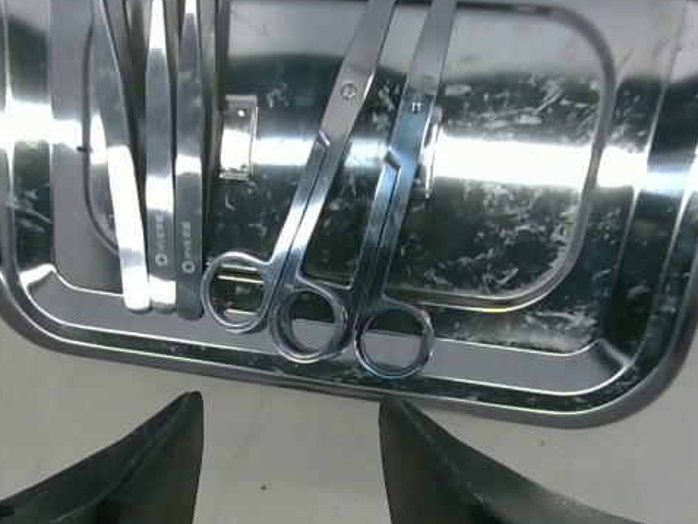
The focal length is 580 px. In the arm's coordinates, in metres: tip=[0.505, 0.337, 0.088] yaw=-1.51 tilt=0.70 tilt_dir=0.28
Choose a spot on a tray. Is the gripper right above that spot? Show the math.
Tray: pixel (584, 160)
Going straight down, the gripper lands at: (322, 355)
Offset right in the image ≈ 0.083 m
Offset up in the image ≈ 0.066 m
Image right, in the arm's axes = (cos(yaw), sin(yaw)) = (cos(-1.51), sin(-1.51)) = (0.061, -0.998)
Image up, in the arm's axes = (-sin(yaw), cos(yaw)) = (0.998, 0.061)
Move = offset right · image right + offset up · image up = 0.083 · (0.061, -0.998) + 0.066 · (0.998, 0.061) = (0.071, -0.079) m
Goal = tip + move = (0.505, 0.337) + (0.071, -0.079) = (0.576, 0.258) m
Distance to move = √(0.071² + (-0.079)²) = 0.106 m
Lined up (within 0.02 m)? 0.106 ≥ 0.02, so no
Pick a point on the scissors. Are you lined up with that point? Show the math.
Scissors: pixel (360, 65)
Going straight down, the gripper lands at: (322, 355)
Offset right in the image ≈ 0.013 m
Offset up in the image ≈ 0.095 m
Image right, in the arm's axes = (cos(yaw), sin(yaw)) = (cos(-1.51), sin(-1.51)) = (0.061, -0.998)
Image up, in the arm's axes = (-sin(yaw), cos(yaw)) = (0.998, 0.061)
Move = offset right · image right + offset up · image up = 0.013 · (0.061, -0.998) + 0.095 · (0.998, 0.061) = (0.096, -0.007) m
Goal = tip + move = (0.505, 0.337) + (0.096, -0.007) = (0.601, 0.330) m
Distance to move = √(0.096² + (-0.007)²) = 0.096 m
Lined up (within 0.02 m)? 0.096 ≥ 0.02, so no
